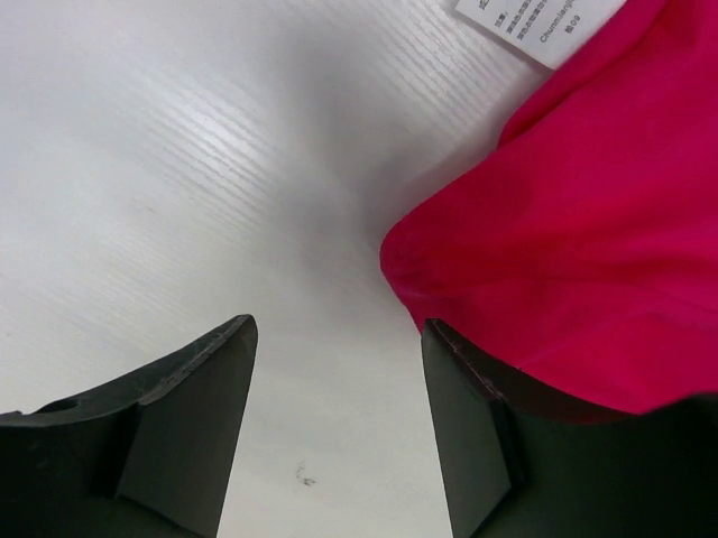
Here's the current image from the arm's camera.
From the lens, the cloth located at (567, 254) is about eighteen centimetres away.
With the gripper as reference, the cloth located at (567, 254) sits to the right.
